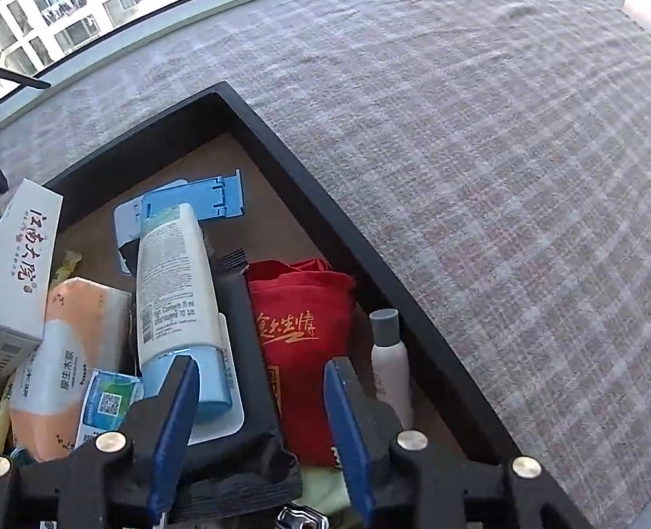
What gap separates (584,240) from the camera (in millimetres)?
280

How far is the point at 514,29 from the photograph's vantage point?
1.369ft

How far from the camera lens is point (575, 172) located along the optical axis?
31.0 cm

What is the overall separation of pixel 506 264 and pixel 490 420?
0.129m

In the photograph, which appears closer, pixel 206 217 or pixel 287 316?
pixel 287 316

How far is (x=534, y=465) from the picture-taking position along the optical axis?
7.2 centimetres

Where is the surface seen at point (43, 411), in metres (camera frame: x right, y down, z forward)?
(-0.143, 0.079, 0.158)

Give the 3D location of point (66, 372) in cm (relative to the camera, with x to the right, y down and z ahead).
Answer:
(-13.4, 5.8, 17.1)

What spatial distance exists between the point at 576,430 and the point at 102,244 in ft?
1.276

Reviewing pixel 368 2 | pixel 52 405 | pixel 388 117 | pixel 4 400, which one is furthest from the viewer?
pixel 368 2

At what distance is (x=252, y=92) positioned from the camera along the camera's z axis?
364mm

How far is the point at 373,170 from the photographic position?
1.029 feet

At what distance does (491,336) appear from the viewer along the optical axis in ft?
0.823

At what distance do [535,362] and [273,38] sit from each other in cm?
42.0

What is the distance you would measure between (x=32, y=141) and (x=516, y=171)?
51.9 cm

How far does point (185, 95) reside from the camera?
37.0cm

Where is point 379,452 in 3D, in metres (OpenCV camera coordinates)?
(0.013, 0.040, 0.079)

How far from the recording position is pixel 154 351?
172 mm

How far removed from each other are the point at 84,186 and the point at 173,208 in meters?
0.119

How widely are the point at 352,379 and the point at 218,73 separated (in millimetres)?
382

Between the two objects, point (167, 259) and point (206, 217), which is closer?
point (167, 259)

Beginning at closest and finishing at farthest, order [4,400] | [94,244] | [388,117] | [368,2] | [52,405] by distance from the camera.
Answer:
1. [52,405]
2. [4,400]
3. [94,244]
4. [388,117]
5. [368,2]

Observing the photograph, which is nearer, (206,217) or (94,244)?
(206,217)
